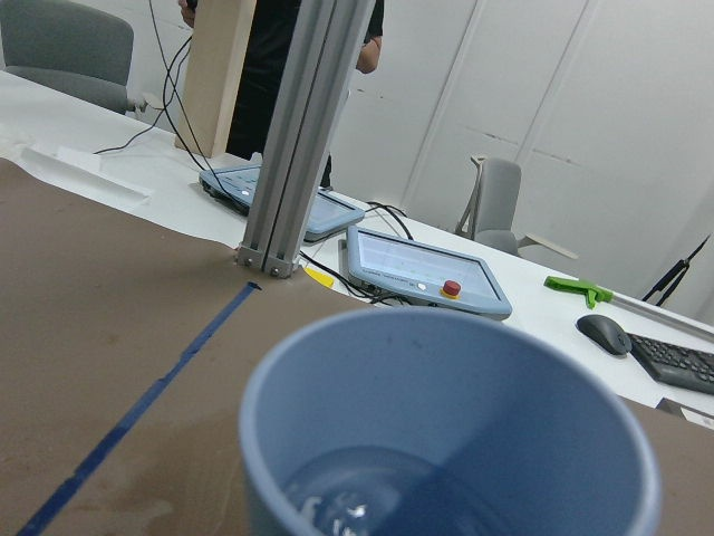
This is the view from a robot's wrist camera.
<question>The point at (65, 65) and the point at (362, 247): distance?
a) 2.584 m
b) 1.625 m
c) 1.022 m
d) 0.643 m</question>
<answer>b</answer>
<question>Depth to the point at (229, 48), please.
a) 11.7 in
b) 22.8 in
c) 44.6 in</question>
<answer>c</answer>
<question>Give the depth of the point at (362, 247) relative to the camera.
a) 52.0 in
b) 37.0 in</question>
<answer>b</answer>
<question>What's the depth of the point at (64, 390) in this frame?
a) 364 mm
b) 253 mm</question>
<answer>a</answer>
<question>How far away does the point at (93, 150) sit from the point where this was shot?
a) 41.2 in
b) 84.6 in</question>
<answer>a</answer>
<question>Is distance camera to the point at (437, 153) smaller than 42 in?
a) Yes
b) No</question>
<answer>b</answer>
